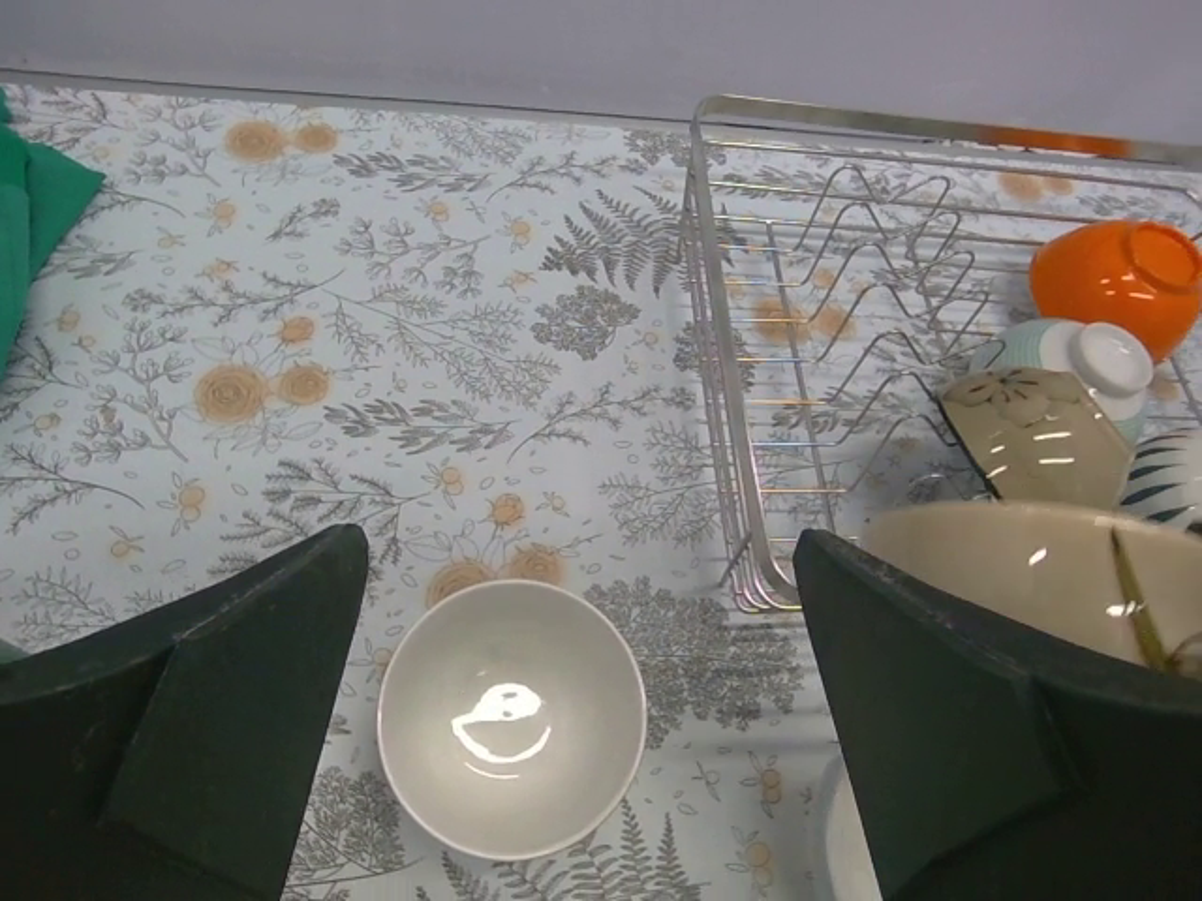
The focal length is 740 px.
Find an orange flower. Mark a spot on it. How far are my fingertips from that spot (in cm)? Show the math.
Where the fingertips would meet: pixel (579, 546), depth ≈ 14.9 cm
Orange flower: pixel (231, 393), depth ≈ 42.5 cm
Forward = object depth − fingertip depth = 42.5 − 14.9 = 27.6 cm
Right of the fingertips ≈ -20.4 cm
Down from the fingertips ≈ -5.5 cm
Total distance = √(forward² + right² + down²) = √(27.6² + (-20.4)² + (-5.5)²) = 34.8 cm
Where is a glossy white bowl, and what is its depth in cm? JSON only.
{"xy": [511, 721], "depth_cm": 37.2}
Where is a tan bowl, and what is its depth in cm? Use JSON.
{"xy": [1028, 562], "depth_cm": 19.8}
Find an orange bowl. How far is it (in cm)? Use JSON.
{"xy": [1124, 273], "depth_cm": 48.1}
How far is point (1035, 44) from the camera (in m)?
0.574
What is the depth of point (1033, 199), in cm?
61.7
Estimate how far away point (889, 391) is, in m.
0.504
